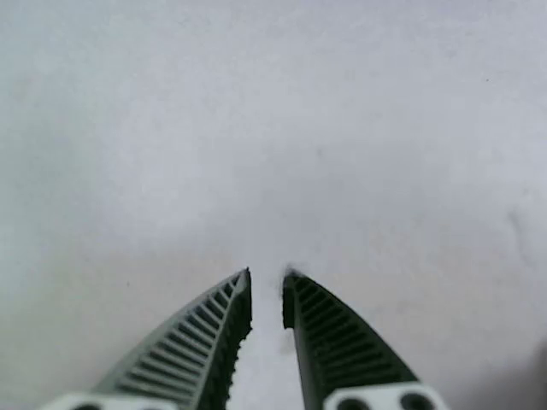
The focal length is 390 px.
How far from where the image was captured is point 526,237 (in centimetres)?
17.5

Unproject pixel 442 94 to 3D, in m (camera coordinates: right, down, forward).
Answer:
(0.089, -0.053, 0.195)

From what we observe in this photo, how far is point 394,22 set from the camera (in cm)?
20.6

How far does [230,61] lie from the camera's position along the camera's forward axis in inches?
7.67

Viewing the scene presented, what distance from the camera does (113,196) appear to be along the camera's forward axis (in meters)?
0.172

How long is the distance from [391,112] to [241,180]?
8.1 centimetres

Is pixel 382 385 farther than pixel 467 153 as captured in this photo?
No

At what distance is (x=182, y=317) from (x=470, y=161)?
15.2 cm

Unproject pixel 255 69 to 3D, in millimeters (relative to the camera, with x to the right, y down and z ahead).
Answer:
(-4, -65, 194)

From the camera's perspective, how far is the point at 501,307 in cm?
16.6

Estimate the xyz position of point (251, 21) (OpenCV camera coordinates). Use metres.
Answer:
(-0.006, -0.093, 0.202)

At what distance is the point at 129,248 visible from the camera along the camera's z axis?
0.165 meters

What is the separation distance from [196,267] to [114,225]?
1.59 inches

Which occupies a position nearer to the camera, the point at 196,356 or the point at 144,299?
the point at 196,356

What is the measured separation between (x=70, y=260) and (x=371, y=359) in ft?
0.427

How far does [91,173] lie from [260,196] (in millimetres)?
76

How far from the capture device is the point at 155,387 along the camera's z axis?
3.31 inches

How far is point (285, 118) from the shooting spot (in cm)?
18.7

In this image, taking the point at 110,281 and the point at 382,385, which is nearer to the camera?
the point at 382,385

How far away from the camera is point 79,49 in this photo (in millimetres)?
194

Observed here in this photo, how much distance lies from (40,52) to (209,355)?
0.178 metres
